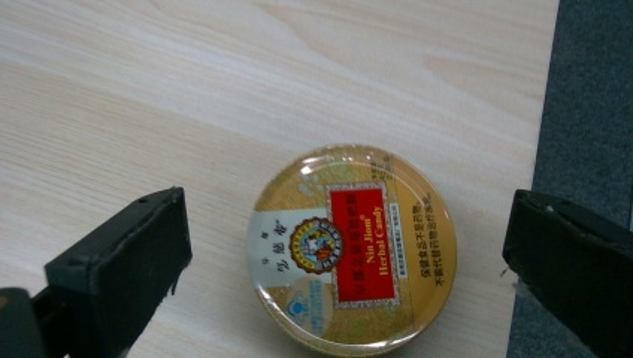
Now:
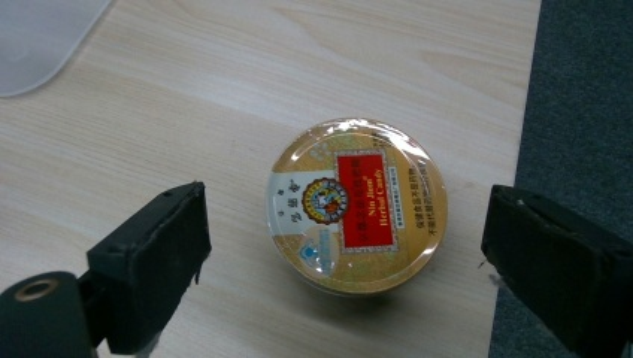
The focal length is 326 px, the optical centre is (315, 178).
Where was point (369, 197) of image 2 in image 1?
[367, 241]
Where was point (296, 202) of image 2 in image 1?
[282, 247]
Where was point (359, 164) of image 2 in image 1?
[355, 201]
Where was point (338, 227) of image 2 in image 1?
[331, 277]
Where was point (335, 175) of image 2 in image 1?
[327, 214]
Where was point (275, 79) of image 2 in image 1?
[260, 90]
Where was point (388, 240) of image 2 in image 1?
[389, 293]
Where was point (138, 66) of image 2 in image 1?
[102, 74]
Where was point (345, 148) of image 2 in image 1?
[339, 181]
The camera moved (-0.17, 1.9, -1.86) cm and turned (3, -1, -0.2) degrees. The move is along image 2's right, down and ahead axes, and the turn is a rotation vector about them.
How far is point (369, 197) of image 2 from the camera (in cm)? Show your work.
In image 1: (367, 241)
Lens distortion: small
Corrected for the turn = (367, 241) rotated by (-3, 1, 0.2) degrees = (373, 259)
Parallax in y = 259 - 197 = 62 px
Pixels from centre = 259 - 178 = 81 px
Depth = (focal length * move down - pixels from centre * move ahead) / parallax = (326 * 1.9 - 81 * (-1.86)) / 62 = (619.4 - (-150.66)) / 62 = 770.06 / 62 = 12.4 cm
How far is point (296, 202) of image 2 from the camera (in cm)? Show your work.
In image 1: (282, 247)
Lens distortion: small
Corrected for the turn = (282, 247) rotated by (-3, 1, 0.2) degrees = (287, 265)
Parallax in y = 265 - 202 = 63 px
Pixels from centre = 265 - 178 = 87 px
Depth = (focal length * move down - pixels from centre * move ahead) / parallax = (326 * 1.9 - 87 * (-1.86)) / 63 = (619.4 - (-161.82)) / 63 = 781.22 / 63 = 12.4 cm
